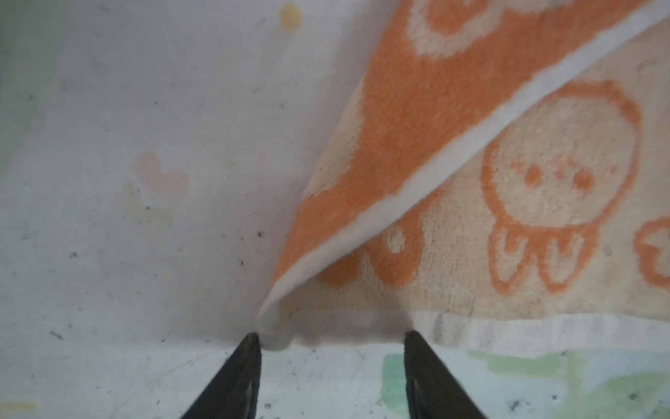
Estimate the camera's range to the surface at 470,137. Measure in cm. Approximately 7 centimetres.
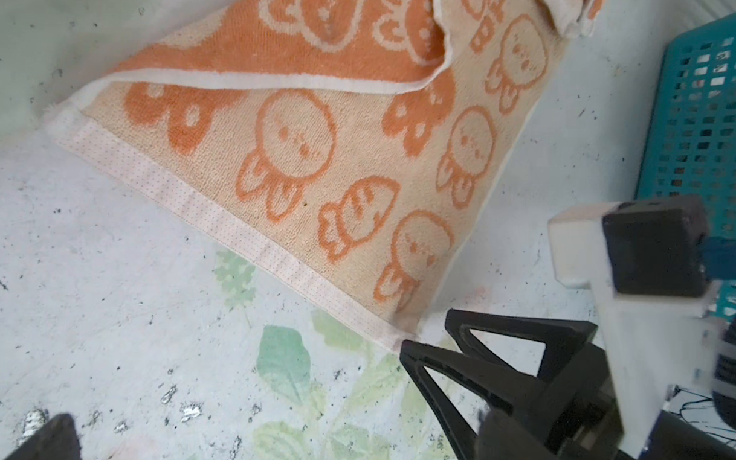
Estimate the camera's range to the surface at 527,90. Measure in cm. Approximately 33 centimetres.
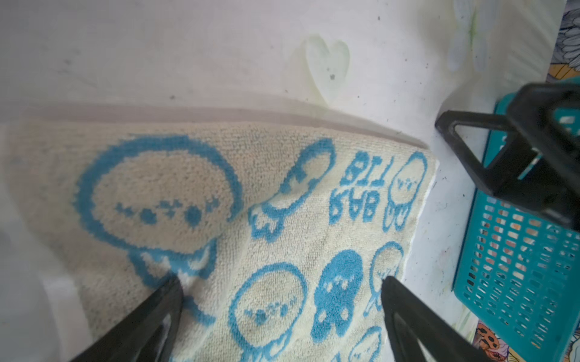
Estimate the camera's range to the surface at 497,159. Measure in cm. Approximately 18 centimetres.
